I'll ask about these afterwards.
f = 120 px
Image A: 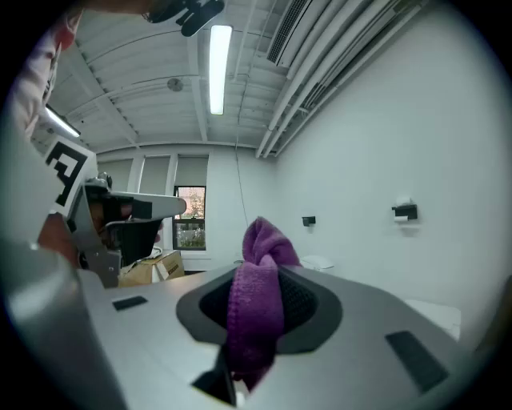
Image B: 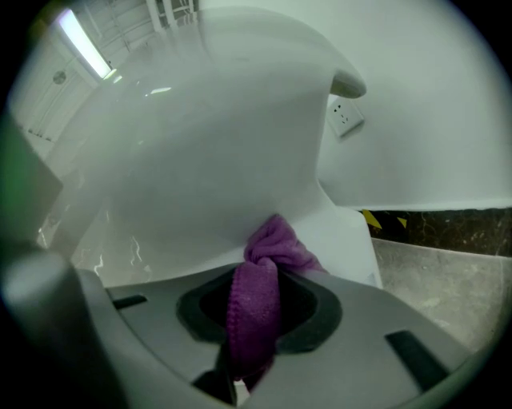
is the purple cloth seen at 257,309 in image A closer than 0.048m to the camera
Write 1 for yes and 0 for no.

0

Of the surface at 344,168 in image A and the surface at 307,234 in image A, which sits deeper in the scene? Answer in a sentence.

Between the surface at 344,168 in image A and the surface at 307,234 in image A, the greater distance from the camera belongs to the surface at 307,234 in image A.

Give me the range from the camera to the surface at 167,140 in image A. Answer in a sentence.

Judging by eye, the surface at 167,140 in image A is 2.04m from the camera.

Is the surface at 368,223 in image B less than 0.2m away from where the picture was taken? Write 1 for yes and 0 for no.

0

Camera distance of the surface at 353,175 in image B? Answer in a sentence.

The image puts the surface at 353,175 in image B at a depth of 0.29m.

